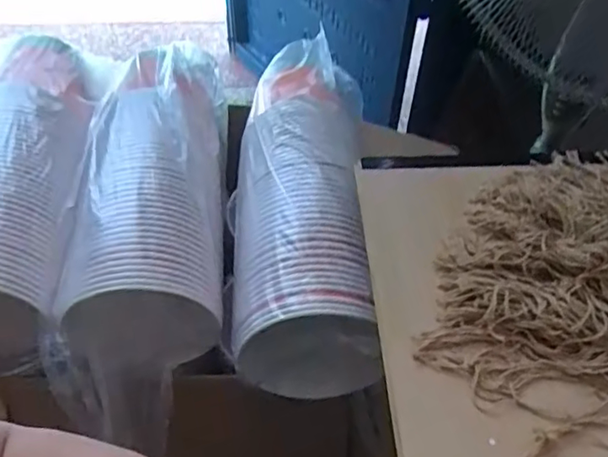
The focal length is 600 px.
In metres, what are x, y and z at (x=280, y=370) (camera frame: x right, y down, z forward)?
(-0.025, 0.150, 0.635)

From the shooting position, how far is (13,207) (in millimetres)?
677

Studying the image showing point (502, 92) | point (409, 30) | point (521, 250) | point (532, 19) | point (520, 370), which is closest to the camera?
point (520, 370)

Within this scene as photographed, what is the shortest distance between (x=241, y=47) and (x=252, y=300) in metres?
1.88

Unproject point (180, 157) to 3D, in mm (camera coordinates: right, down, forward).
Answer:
(-147, -85, 717)

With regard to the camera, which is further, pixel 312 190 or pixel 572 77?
pixel 572 77

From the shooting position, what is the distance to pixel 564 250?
1.744 ft

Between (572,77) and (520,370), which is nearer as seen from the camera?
(520,370)

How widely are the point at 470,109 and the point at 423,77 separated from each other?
0.20 meters

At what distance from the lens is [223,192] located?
0.82 m

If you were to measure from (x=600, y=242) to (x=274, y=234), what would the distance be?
318 millimetres

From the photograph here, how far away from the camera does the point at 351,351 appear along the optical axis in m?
0.63

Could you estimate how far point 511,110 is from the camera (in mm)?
1538

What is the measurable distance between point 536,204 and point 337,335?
232mm

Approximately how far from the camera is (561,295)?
0.51 meters

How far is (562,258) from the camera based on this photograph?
1.731 ft

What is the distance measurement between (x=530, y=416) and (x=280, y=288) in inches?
10.03

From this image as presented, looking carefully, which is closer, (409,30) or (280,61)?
(280,61)

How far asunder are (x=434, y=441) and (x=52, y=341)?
15.59 inches

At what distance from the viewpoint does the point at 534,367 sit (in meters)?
0.49

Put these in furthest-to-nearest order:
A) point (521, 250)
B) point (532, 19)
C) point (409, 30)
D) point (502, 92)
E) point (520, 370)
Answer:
point (502, 92) > point (409, 30) > point (532, 19) > point (521, 250) > point (520, 370)

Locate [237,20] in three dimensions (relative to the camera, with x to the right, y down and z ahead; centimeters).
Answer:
(-24.7, -76.6, 221.4)

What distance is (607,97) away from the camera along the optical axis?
97.3 cm
